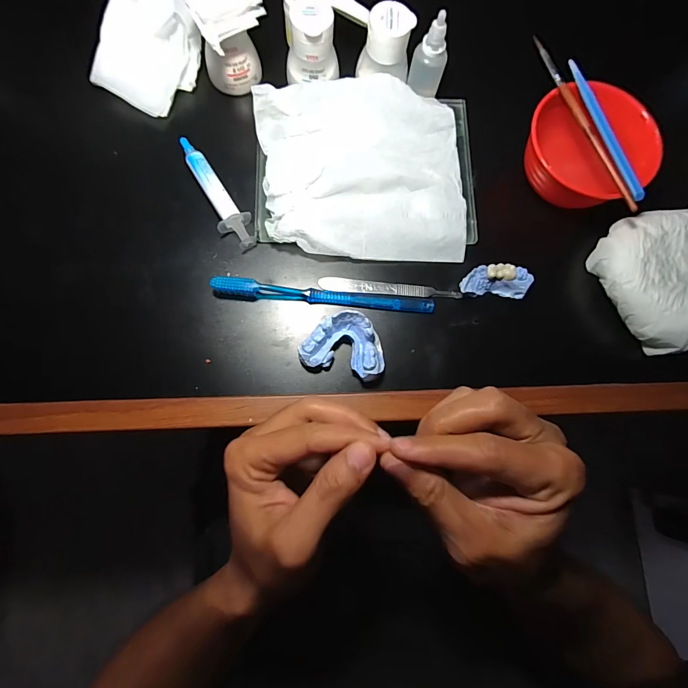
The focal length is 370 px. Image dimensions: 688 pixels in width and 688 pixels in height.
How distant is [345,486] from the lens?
187mm

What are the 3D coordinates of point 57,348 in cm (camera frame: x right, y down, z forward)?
(-44.4, 0.7, 57.1)

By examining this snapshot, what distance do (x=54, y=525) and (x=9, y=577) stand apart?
0.133 meters

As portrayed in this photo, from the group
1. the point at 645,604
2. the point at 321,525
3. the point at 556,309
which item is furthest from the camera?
the point at 645,604

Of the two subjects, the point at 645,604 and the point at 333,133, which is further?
the point at 645,604

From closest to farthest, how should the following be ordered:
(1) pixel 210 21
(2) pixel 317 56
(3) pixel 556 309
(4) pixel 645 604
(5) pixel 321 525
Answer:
(5) pixel 321 525 < (1) pixel 210 21 < (2) pixel 317 56 < (3) pixel 556 309 < (4) pixel 645 604

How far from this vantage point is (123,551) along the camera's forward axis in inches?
45.47

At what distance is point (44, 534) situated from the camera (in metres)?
1.000

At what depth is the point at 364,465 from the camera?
19.0cm

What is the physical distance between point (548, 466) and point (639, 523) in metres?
1.133

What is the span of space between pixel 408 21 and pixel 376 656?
0.555m

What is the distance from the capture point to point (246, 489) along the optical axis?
20.2cm

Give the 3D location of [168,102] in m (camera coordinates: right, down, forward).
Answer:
(-0.162, -0.223, 0.340)

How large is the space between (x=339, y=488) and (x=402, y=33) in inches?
14.25

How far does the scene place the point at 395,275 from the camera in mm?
338

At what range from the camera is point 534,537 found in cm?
18.4

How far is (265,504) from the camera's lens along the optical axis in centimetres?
20.0

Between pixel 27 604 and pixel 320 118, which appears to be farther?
pixel 27 604

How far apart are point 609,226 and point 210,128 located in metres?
0.384

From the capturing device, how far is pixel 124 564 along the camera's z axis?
1153 mm

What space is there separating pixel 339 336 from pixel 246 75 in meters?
0.261

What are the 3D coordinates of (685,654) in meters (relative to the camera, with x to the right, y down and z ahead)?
(0.798, 0.725, 0.860)

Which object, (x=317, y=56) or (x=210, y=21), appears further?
(x=317, y=56)
